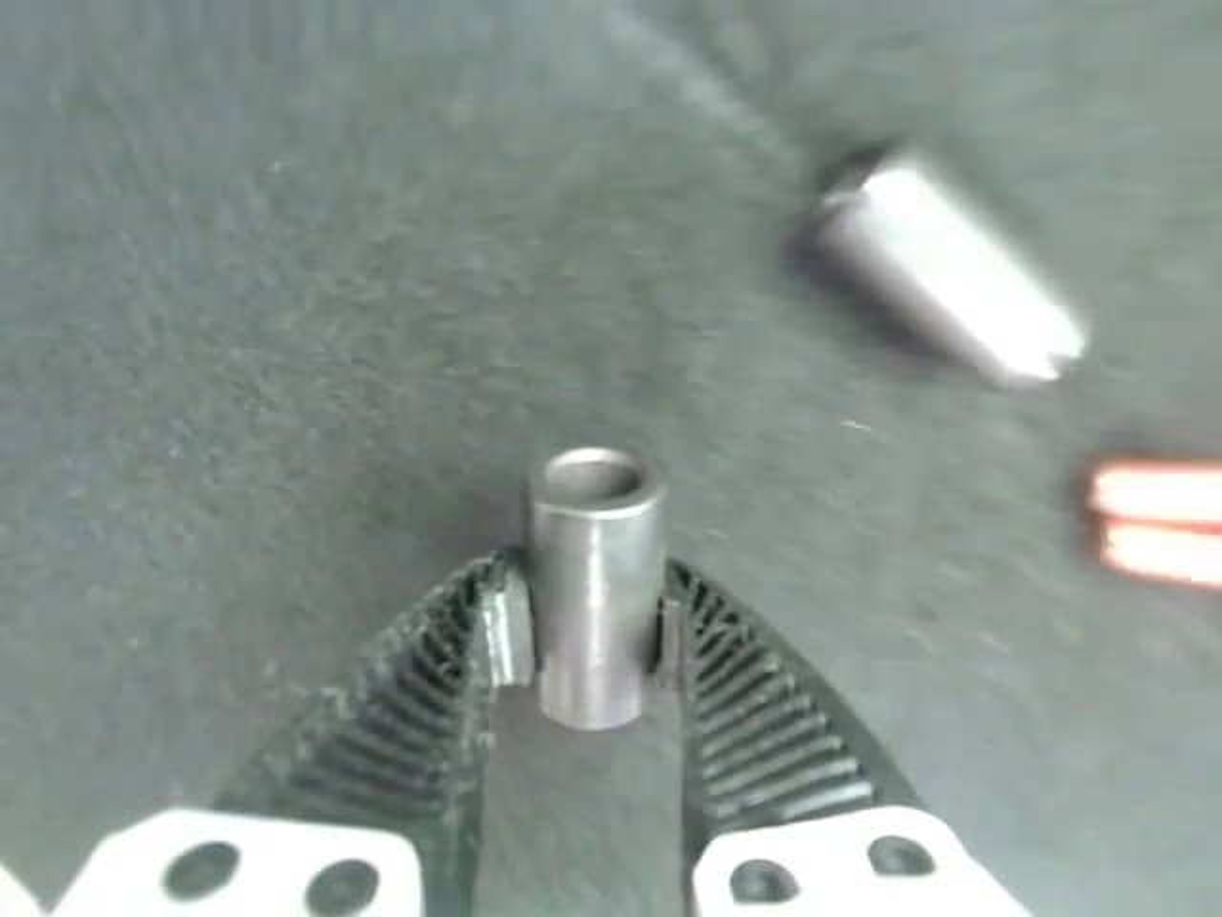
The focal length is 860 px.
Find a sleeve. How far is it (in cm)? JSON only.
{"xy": [594, 545], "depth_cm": 11.5}
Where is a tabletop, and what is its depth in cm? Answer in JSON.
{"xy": [289, 285], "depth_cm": 14.6}
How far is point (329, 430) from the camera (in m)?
0.154
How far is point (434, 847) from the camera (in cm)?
7.9
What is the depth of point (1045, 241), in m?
0.139
